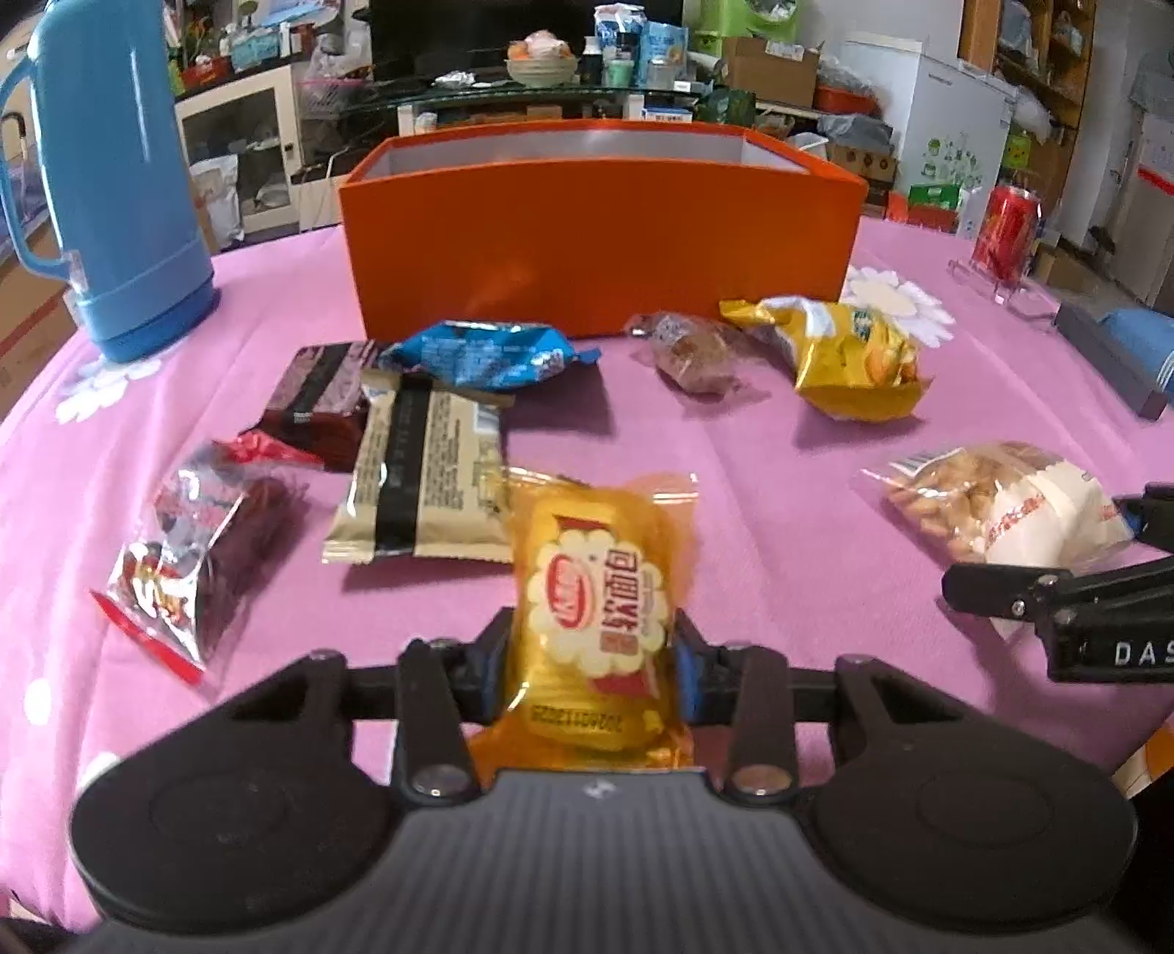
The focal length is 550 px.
Given a 1 inch finger opening, is the small brown cake near [690, 352] too wide? Write 1 for yes and 0 for no.
Answer: 1
Toward which side of the frame must the beige wrapper near [425, 478] be moved to get to the red can near [1006, 227]? Say left or right.
Answer: right
To place the yellow bread packet near [594, 587] at the red can near [1006, 227], which direction across the image would it travel, left or right?
Answer: right
Suppose the yellow bread packet near [594, 587] doesn't move. Would the beige wrapper near [425, 478] have to travel farther from the camera or closer to the camera to reach it?
Answer: closer
which direction does the red can near [1006, 227] need to be dragged to reach the small brown cake near [690, 352], right or left?
Answer: left
Getting the blue wrapper near [491, 352] to the yellow crisp bag near [851, 360] means moving it which way on screen, right or left?
Answer: right
Compared to the dark red wrapper near [322, 404], is the small brown cake near [690, 352] more to the left or to the right in this photo?
Answer: right
For the orange box near [602, 249], the stationary target, which direction must the yellow crisp bag near [851, 360] be moved horizontally in the image?
Answer: left
